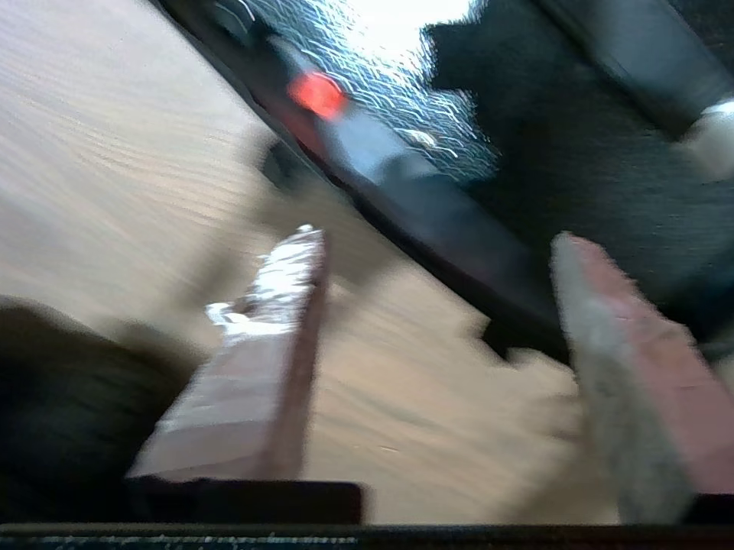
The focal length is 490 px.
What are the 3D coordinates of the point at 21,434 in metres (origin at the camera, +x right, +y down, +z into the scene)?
(-0.244, 0.113, 0.363)

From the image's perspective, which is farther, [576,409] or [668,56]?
[576,409]

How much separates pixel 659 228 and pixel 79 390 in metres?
0.418

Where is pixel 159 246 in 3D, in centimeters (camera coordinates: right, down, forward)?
(-16.9, -2.3, 41.4)

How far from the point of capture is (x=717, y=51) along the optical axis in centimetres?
16.2

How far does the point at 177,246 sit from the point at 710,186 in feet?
1.210

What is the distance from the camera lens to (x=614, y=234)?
0.672ft

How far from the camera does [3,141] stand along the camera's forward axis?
394 millimetres

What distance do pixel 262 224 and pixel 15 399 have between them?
0.734ft

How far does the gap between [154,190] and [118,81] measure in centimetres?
8.0

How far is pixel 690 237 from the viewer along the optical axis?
0.197 metres

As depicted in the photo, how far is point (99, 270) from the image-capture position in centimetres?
43.4

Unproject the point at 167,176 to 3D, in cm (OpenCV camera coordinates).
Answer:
(-15.1, -7.5, 38.5)

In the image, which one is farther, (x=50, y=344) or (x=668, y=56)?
(x=50, y=344)

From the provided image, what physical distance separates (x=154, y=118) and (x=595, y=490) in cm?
50.8

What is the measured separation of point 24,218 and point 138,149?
127 mm

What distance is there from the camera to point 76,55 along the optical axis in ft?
1.165

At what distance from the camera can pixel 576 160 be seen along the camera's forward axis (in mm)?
194

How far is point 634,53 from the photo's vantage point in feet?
0.551

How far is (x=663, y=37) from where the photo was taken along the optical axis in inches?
6.41
